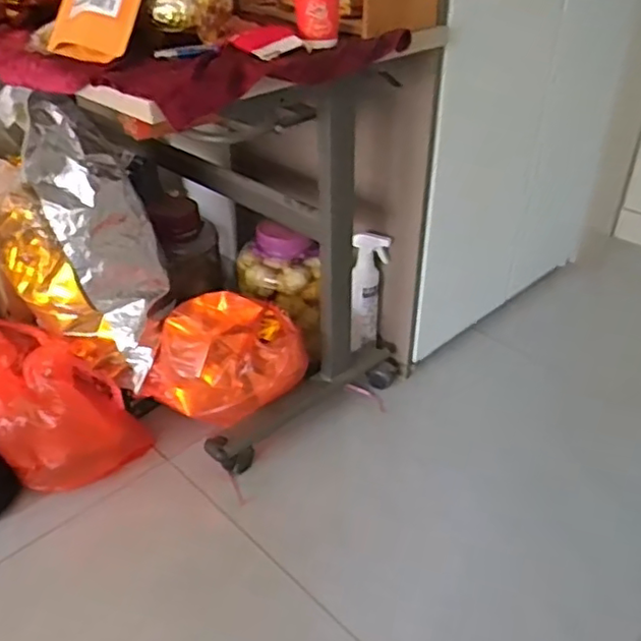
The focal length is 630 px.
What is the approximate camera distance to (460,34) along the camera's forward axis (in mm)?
1437

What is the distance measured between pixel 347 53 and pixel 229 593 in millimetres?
819

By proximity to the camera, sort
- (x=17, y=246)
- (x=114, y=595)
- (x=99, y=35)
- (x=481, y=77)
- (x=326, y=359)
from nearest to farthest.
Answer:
(x=99, y=35)
(x=114, y=595)
(x=17, y=246)
(x=326, y=359)
(x=481, y=77)

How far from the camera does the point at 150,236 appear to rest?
3.835ft

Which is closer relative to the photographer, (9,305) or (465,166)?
(9,305)

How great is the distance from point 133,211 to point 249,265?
0.26 m

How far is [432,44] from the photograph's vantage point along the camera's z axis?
101.2 cm

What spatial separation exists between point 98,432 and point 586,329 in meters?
1.11

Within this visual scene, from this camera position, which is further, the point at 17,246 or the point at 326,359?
the point at 326,359

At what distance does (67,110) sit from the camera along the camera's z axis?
103.7cm

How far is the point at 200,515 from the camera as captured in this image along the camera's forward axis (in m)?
1.11

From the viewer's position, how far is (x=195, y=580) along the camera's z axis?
3.325 feet

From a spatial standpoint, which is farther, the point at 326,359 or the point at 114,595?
the point at 326,359

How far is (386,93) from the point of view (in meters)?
1.15

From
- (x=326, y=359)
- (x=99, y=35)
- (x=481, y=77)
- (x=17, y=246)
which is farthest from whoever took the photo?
(x=481, y=77)

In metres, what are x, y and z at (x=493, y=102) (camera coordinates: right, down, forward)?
(0.398, -0.501, 1.457)

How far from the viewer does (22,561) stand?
102.9cm

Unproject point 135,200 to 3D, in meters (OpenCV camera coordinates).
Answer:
(-0.332, -0.215, 1.140)

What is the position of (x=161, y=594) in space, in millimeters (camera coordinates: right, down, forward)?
(-249, 428, 991)

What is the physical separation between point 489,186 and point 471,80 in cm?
24.6

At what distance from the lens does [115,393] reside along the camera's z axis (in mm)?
1271

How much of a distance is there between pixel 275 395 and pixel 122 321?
0.31 metres

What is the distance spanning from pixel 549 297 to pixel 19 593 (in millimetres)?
1322
